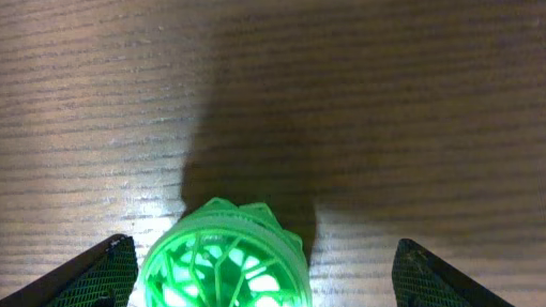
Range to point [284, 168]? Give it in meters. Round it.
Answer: 0.12 metres
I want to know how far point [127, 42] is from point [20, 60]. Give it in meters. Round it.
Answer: 0.04 metres
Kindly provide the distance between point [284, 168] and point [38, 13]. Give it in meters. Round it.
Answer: 0.10 metres
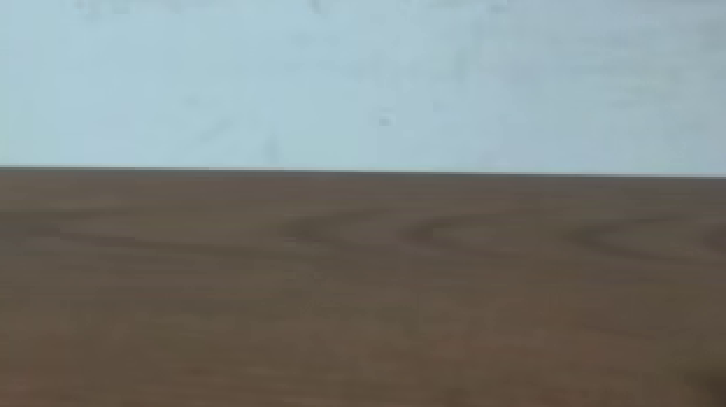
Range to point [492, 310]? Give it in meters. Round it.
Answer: 0.47 metres
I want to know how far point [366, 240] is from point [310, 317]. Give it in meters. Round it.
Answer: 0.10 metres
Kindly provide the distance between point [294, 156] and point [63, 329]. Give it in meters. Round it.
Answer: 0.26 metres
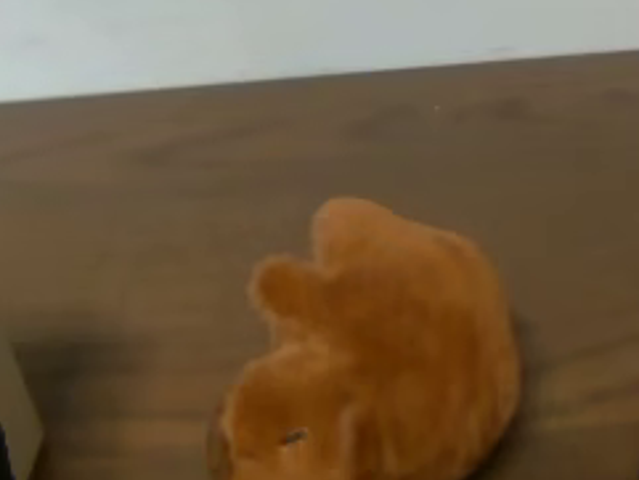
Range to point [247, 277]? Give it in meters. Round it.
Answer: 0.43 metres
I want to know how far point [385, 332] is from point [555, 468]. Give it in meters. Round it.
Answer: 0.09 metres
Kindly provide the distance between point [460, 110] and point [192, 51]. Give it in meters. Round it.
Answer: 0.20 metres
